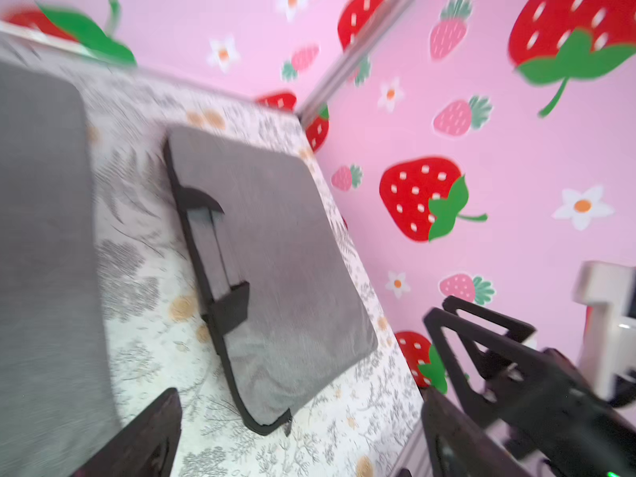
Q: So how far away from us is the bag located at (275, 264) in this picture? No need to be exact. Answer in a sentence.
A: The distance between the lens and the bag located at (275, 264) is 39 cm.
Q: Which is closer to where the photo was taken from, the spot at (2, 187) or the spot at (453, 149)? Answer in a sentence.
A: The spot at (2, 187) and the spot at (453, 149) differ in depth, and the closer of them is the spot at (2, 187).
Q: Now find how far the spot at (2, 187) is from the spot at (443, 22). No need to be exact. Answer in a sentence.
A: The vector from the spot at (443, 22) to the spot at (2, 187) has a length of 69 cm.
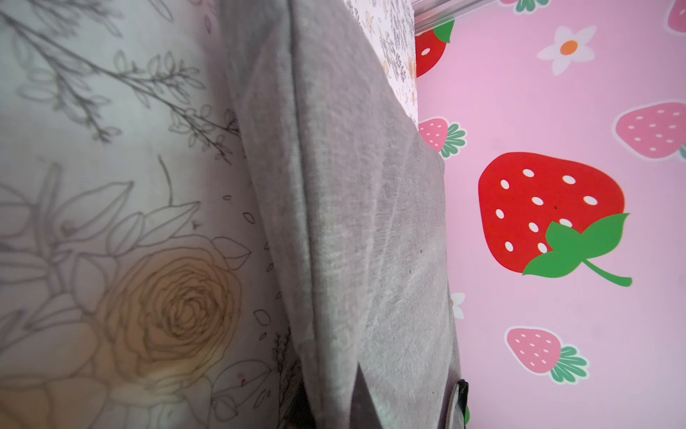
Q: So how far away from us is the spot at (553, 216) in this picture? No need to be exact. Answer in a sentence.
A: The distance between the lens and the spot at (553, 216) is 36 cm.
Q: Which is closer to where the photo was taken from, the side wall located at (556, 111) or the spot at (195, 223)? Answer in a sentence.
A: The side wall located at (556, 111) and the spot at (195, 223) differ in depth, and the closer of them is the spot at (195, 223).
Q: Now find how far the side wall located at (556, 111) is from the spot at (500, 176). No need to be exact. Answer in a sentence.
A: The vector from the spot at (500, 176) to the side wall located at (556, 111) has a length of 11 cm.
